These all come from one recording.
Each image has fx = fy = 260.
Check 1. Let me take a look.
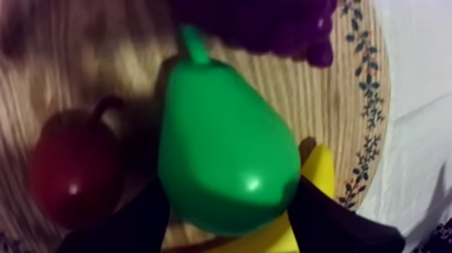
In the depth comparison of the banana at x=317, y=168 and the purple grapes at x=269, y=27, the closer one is the purple grapes.
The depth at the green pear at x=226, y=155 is 0.097m.
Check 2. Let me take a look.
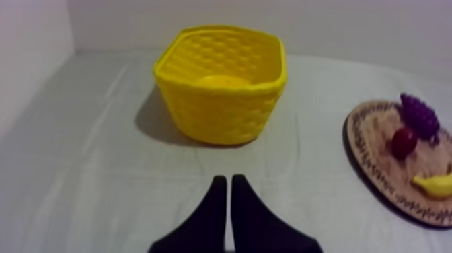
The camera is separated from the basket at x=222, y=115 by 0.348m.
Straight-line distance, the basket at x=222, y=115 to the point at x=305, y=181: 0.153m.
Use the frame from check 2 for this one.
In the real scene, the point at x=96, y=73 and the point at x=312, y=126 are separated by 0.506m, point to point.
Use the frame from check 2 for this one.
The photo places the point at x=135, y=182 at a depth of 0.340m.
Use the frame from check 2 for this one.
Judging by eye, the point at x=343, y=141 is 0.429m from the camera.
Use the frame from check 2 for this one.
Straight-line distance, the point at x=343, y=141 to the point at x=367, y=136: 0.052m.
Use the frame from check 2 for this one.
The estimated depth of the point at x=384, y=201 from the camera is 0.328m.
